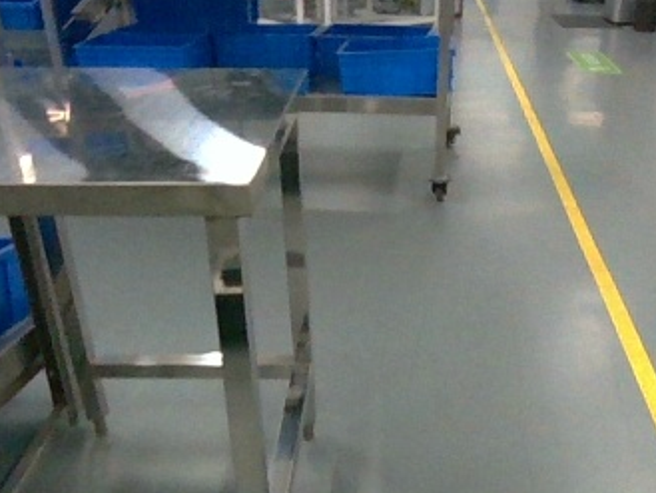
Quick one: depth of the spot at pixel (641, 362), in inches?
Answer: 79.7 in
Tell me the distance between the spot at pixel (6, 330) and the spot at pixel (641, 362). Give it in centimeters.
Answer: 152.2 cm
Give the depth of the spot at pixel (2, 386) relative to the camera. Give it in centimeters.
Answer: 158.5 cm
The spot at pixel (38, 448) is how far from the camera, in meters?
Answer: 1.648 m
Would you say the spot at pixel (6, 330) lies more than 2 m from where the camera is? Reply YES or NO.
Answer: NO
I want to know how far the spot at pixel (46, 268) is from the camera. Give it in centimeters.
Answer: 161.9 cm
